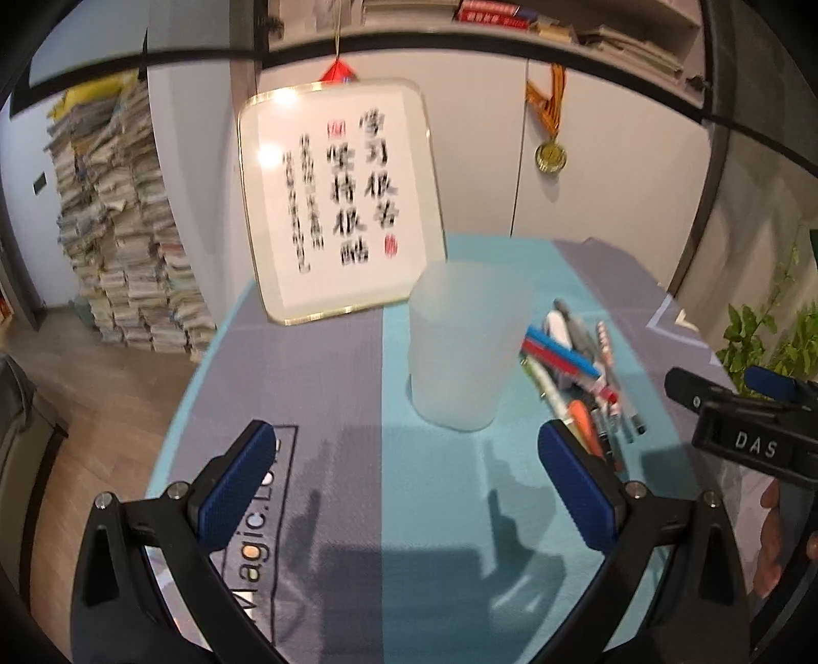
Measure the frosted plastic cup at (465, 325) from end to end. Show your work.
Physical size ~ 11.2 cm
Edges: (441, 425), (481, 263)
Apparent size = sqrt((481 - 441)**2 + (425 - 263)**2) = 167 px
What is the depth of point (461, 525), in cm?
16.2
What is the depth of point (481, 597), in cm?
12.5
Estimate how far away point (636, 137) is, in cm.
44.1
